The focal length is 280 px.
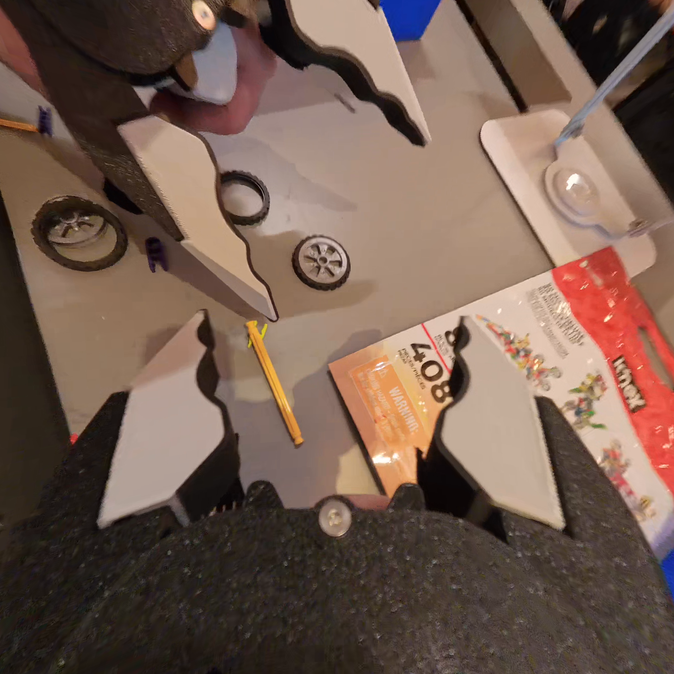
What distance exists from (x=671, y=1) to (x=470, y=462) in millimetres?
1819

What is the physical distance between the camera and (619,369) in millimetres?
269

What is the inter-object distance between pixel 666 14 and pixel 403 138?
0.208 metres

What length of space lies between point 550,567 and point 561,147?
0.456 meters

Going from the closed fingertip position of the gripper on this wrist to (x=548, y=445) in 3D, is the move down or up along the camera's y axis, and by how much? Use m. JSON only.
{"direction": "down", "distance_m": 0.041}

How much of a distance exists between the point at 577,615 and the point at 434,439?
0.119 feet

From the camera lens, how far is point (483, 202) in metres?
0.291

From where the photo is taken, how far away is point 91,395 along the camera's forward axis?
166mm

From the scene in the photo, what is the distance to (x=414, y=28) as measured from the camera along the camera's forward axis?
313mm

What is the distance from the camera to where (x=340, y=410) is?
0.661 feet

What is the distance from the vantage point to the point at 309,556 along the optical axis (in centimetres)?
4.6

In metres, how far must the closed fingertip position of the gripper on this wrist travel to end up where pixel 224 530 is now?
0.116

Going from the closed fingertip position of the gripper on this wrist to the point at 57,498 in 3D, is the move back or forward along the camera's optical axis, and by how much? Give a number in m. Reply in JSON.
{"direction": "back", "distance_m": 0.095}

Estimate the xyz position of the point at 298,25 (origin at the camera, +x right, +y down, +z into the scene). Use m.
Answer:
(-0.014, -0.118, 0.107)

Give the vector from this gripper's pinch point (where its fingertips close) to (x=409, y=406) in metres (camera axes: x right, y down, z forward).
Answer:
(0.051, 0.064, 0.048)

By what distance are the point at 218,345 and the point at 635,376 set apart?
1.241 feet

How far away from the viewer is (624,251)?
32.4cm

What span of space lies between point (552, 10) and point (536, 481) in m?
2.167

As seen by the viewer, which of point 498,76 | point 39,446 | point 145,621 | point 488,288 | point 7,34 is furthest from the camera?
point 498,76

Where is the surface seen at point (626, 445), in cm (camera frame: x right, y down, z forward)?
(25.7, 9.6, 25.0)

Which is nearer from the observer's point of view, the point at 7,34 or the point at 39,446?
the point at 7,34

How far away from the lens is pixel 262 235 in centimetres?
21.9

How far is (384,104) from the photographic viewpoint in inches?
5.60

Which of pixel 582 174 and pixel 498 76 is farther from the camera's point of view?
pixel 498 76

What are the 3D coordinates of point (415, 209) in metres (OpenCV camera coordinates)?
(0.074, -0.119, 0.265)

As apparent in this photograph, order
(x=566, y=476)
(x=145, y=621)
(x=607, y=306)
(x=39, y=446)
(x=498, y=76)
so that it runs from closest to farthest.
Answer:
(x=145, y=621), (x=566, y=476), (x=39, y=446), (x=607, y=306), (x=498, y=76)

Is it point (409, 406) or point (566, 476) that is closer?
point (566, 476)
